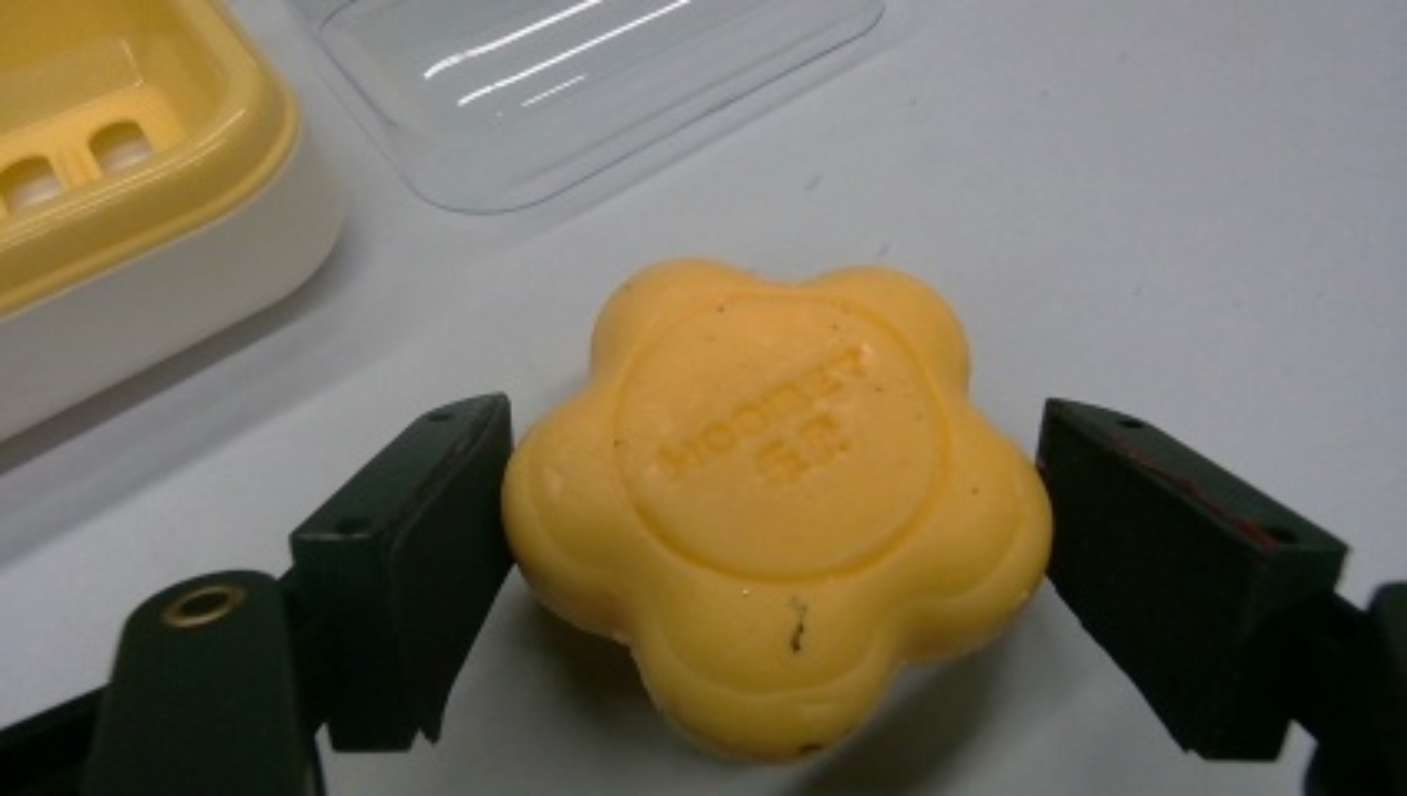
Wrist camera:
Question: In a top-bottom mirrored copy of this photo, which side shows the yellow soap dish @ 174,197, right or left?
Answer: Left.

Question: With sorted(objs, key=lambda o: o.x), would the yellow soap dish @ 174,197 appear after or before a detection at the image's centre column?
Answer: Before.

